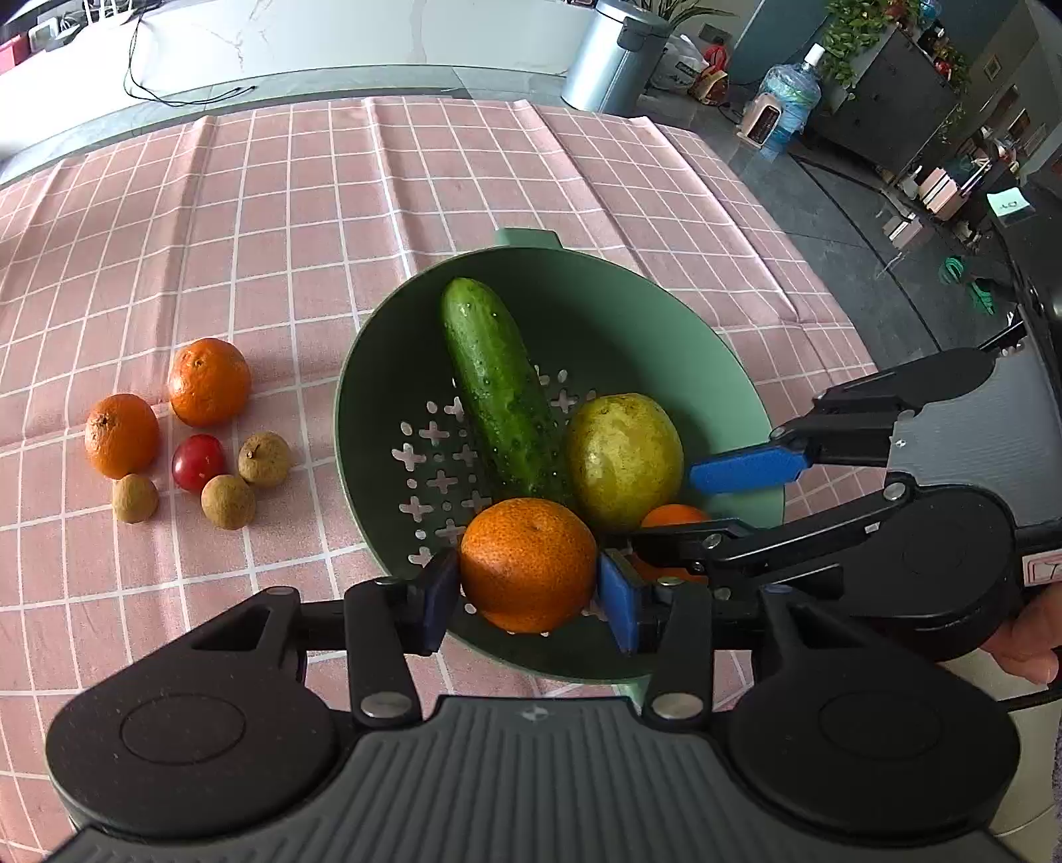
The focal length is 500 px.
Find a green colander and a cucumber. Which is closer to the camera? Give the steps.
Green colander: at (664, 318), depth ≈ 24.6 cm
Cucumber: at (498, 392), depth ≈ 20.1 cm
Compare the depths: 20.1 < 24.6
Closer to the camera: cucumber
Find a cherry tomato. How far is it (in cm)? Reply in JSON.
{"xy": [196, 461], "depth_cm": 19.1}
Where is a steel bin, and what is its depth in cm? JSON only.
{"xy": [613, 52], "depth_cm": 110.5}
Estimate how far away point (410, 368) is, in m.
0.215
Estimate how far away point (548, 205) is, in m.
0.372
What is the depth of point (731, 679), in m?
0.238
